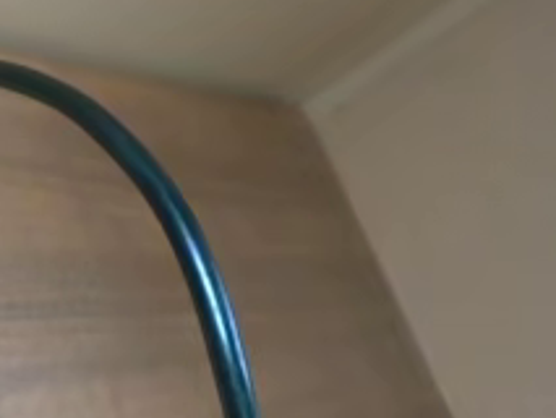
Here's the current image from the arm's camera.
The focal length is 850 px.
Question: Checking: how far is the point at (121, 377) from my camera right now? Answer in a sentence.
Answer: The point at (121, 377) appears at a camera distance of 0.613 metres.

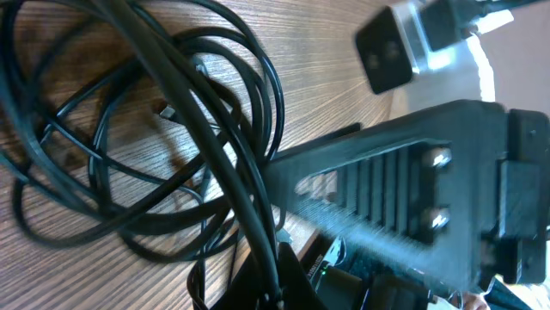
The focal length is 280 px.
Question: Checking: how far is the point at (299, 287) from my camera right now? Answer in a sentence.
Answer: The point at (299, 287) appears at a camera distance of 0.062 metres.

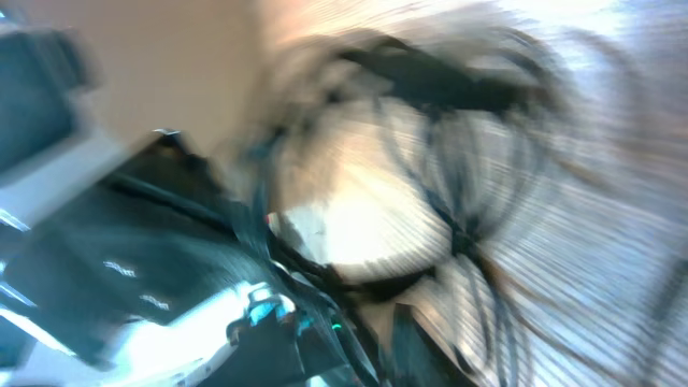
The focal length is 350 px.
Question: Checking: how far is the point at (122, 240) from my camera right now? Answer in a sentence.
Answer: The point at (122, 240) appears at a camera distance of 0.121 metres.

